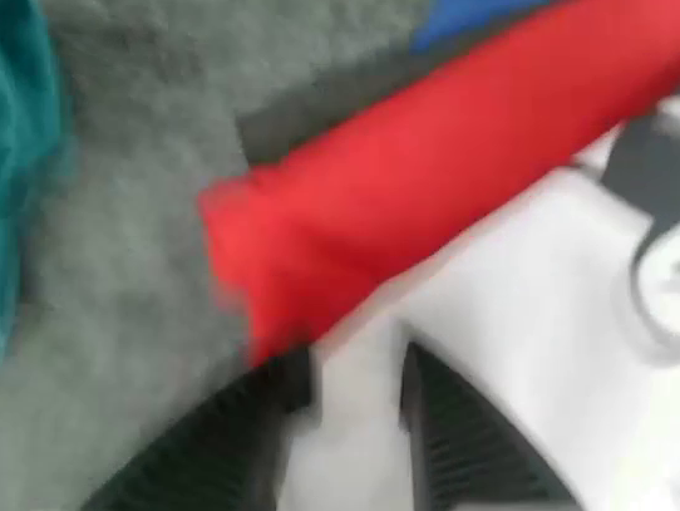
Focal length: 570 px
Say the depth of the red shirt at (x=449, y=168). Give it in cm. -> 15.1 cm
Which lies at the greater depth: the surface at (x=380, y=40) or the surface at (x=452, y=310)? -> the surface at (x=380, y=40)
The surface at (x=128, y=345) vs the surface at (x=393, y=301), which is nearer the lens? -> the surface at (x=393, y=301)
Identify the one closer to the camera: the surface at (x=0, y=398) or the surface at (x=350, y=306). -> the surface at (x=350, y=306)
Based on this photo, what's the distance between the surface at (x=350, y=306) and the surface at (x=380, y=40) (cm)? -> 8.4 cm
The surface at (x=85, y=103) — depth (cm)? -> 16.9 cm
